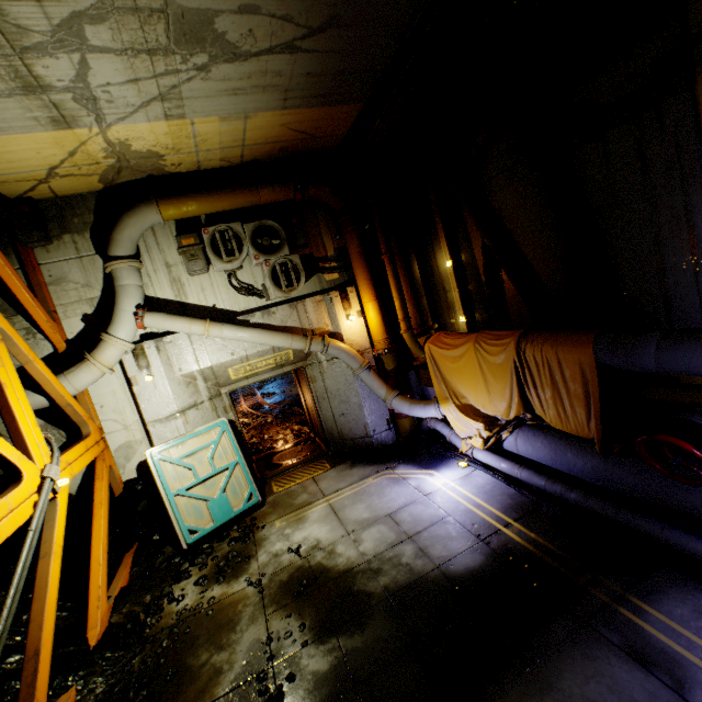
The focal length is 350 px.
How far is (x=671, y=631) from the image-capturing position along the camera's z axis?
3.21 m

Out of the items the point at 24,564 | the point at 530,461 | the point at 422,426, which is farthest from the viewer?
the point at 422,426

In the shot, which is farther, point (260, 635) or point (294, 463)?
point (294, 463)

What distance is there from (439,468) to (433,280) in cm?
474

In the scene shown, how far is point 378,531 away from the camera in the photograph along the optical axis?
5.71 metres

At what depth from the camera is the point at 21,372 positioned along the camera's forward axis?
22.0ft

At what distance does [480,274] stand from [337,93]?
4.39m

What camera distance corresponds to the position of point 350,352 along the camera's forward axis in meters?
8.12

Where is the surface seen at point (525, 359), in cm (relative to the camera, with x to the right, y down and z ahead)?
(272, 13, 546)

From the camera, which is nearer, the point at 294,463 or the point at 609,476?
the point at 609,476

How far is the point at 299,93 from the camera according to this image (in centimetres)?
575

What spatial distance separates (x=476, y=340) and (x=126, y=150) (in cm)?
691

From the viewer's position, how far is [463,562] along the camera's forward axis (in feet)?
15.2

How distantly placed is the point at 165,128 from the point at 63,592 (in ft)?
24.7

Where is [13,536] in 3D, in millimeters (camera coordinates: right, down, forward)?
(-5889, 3246, 6129)

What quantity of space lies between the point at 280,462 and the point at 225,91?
8.07m

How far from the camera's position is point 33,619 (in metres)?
3.99

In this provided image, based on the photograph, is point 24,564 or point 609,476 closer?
point 24,564

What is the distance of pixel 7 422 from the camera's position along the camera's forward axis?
462 cm

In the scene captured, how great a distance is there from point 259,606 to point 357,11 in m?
7.96

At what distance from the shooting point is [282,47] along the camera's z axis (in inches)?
184

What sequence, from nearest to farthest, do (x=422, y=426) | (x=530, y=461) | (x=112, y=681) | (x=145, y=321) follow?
1. (x=112, y=681)
2. (x=530, y=461)
3. (x=145, y=321)
4. (x=422, y=426)

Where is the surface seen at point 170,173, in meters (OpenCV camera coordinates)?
(-3.66, -3.59, 7.12)
